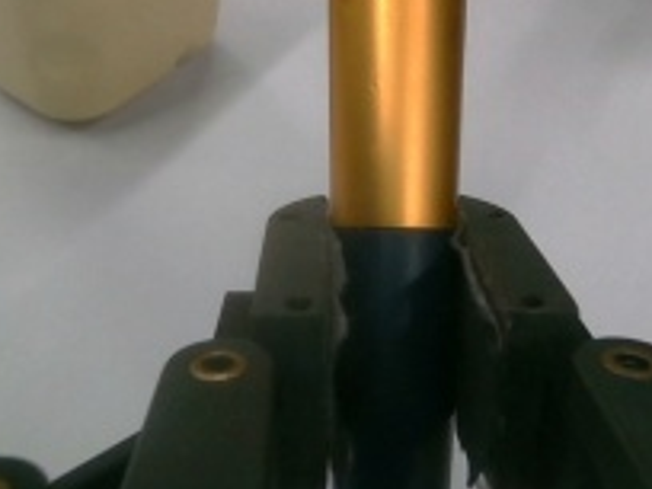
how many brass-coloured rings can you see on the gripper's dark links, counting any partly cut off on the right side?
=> There are two clear ones, one on the left link and one on the right.
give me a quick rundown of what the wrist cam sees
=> A dark two-jaw gripper is closed around, or lined up with, a cylindrical object that is shiny gold at the top and dark further down. The surface behind it is plain and pale, with soft shadows. Part of a beige object with rounded corners shows in the top left.
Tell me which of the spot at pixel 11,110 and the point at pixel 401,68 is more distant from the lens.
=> spot at pixel 11,110
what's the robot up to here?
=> It looks to be grasping, or about to grasp, a cylindrical object between its jaws.
